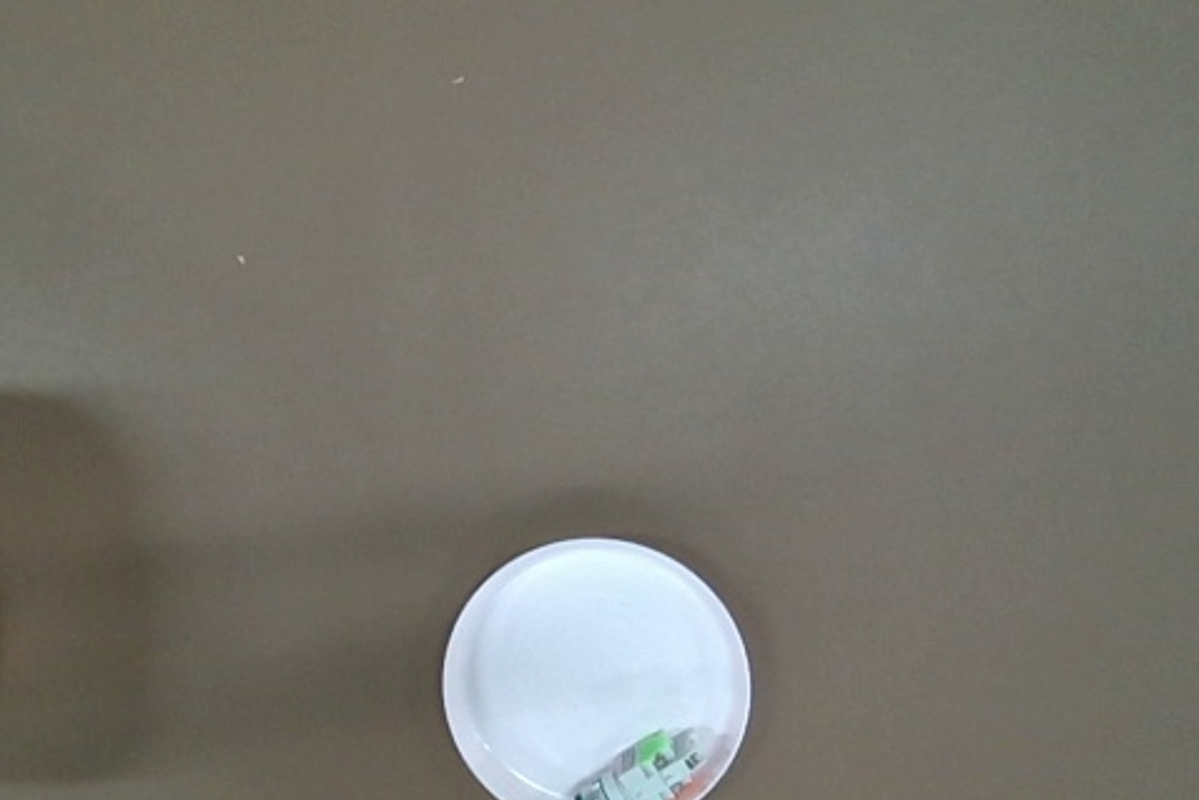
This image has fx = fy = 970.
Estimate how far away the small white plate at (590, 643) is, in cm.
58.6
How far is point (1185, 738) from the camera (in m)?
0.573
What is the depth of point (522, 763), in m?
0.603
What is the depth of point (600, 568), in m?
0.585
